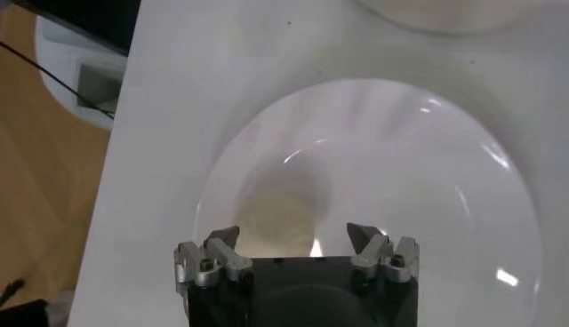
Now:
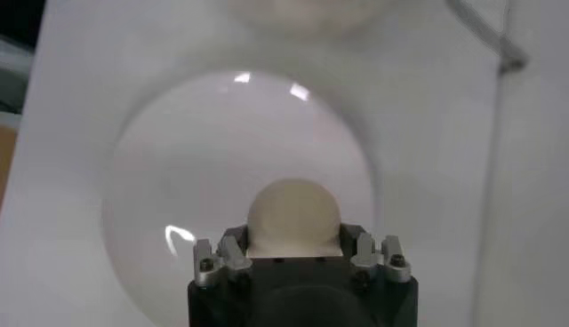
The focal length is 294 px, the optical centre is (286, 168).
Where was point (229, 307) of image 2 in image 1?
on the gripper
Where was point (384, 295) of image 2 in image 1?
on the gripper
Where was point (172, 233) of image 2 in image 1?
hidden
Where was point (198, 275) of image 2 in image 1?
on the gripper
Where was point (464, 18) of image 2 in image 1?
out of view
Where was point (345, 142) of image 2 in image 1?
[501, 171]
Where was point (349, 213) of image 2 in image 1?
[498, 264]
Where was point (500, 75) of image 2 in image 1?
out of view
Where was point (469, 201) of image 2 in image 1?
out of view
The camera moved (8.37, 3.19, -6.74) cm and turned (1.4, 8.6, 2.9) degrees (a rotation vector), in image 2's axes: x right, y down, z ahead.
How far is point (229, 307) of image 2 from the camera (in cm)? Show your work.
In image 1: it moves with the camera, so can't triangulate
Depth by eye ≈ 12.7 cm
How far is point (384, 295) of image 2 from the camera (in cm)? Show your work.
In image 1: it moves with the camera, so can't triangulate
Depth by eye ≈ 13.6 cm
